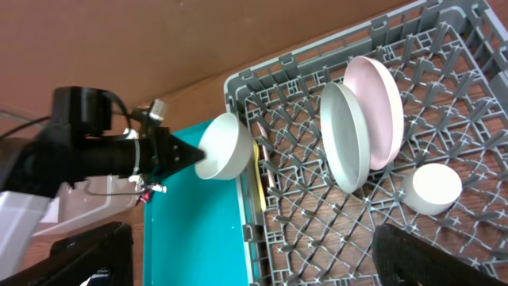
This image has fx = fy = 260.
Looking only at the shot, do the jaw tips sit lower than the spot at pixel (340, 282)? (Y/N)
N
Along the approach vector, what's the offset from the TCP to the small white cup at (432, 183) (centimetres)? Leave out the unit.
23.0
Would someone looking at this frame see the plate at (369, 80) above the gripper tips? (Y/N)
Y
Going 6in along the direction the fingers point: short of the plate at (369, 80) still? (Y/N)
Y
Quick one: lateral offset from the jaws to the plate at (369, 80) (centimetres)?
right 18.9
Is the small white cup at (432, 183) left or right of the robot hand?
right
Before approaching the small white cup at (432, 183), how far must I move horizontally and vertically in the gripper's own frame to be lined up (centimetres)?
right 25.2, down 13.1
